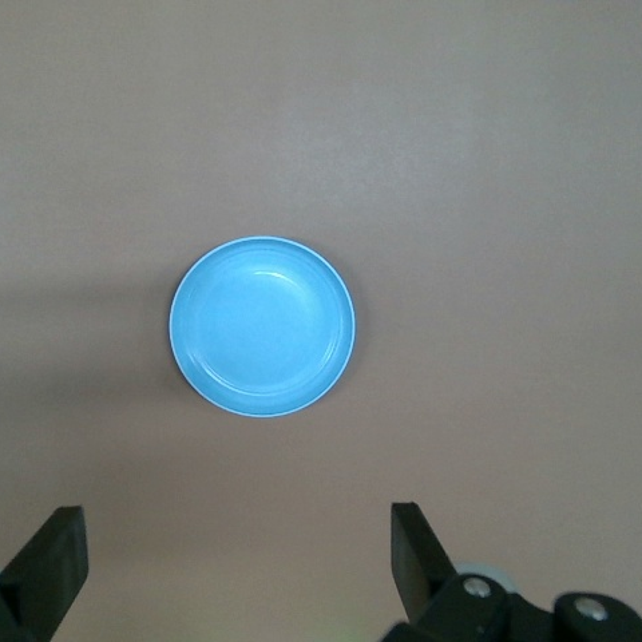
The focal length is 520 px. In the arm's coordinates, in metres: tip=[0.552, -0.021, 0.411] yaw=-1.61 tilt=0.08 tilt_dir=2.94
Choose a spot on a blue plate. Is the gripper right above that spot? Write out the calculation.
Blue plate: pixel (264, 310)
Going straight down, the gripper lands at: (265, 305)
Error right in the image ≈ -0.002 m
Error up in the image ≈ -0.006 m
Image right, in the arm's axes = (cos(yaw), sin(yaw)) = (cos(-1.61), sin(-1.61)) = (-0.039, -0.999)
Image up, in the arm's axes = (-sin(yaw), cos(yaw)) = (0.999, -0.039)
Move = error right * image right + error up * image up = -0.002 * (-0.039, -0.999) + (-0.006) * (0.999, -0.039) = (-0.006, 0.002) m
Target = tip + move = (0.552, -0.021) + (-0.006, 0.002) = (0.546, -0.019) m
Distance to move = sqrt((-0.006)^2 + 0.002^2) = 0.006 m
Lined up (within 0.02 m)? 0.006 < 0.02, so yes
